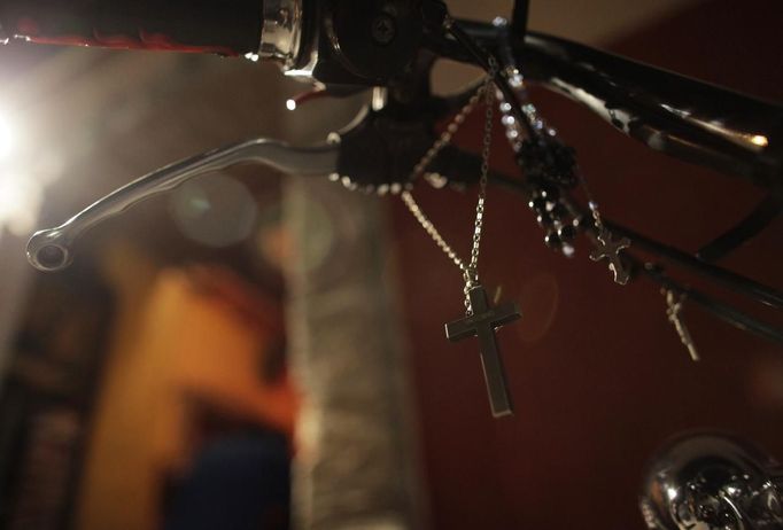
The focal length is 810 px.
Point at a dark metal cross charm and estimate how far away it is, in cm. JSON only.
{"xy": [487, 344], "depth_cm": 25.9}
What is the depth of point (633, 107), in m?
0.28
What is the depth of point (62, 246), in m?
0.26
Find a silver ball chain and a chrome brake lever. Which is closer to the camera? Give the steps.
Silver ball chain: at (483, 179), depth ~ 30.0 cm
Chrome brake lever: at (168, 180), depth ~ 26.9 cm
Depths: 26.9 < 30.0
Closer: chrome brake lever
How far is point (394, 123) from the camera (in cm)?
29.7
